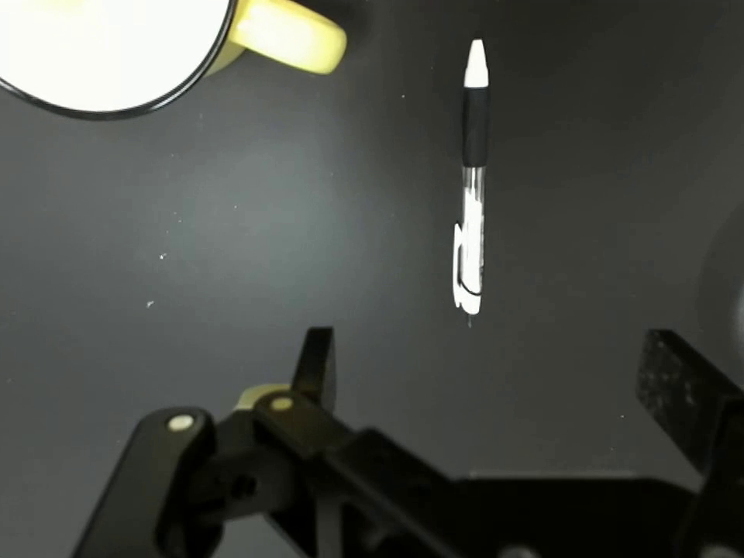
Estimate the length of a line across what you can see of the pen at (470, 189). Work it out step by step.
Physical size ≈ 13.0 cm
Edges: (466, 312), (477, 39)
Apparent size = √((477 - 466)² + (312 - 39)²) = 273 px
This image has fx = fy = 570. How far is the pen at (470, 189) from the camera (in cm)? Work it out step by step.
Distance from the camera = focal length × physical size / apparent size = 570 × 13.0 / 273 = 27.1 cm
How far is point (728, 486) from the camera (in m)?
0.09
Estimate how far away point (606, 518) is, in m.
0.09
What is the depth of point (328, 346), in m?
0.14
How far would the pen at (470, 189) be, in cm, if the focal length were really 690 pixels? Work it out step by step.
Distance from the camera = focal length × physical size / apparent size = 690 × 13.0 / 273 = 32.9 cm
